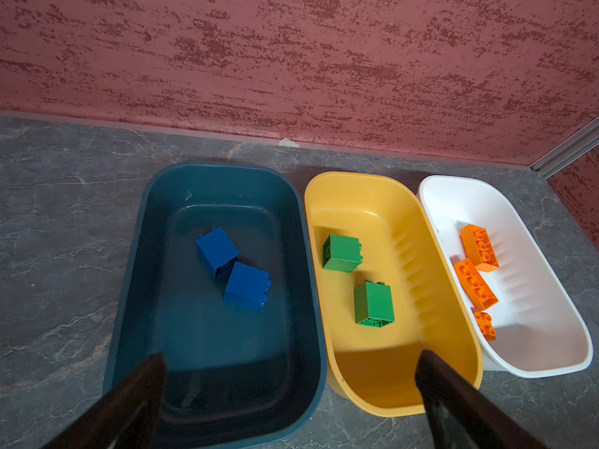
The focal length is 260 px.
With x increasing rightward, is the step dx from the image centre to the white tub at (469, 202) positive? yes
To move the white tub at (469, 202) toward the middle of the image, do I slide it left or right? left
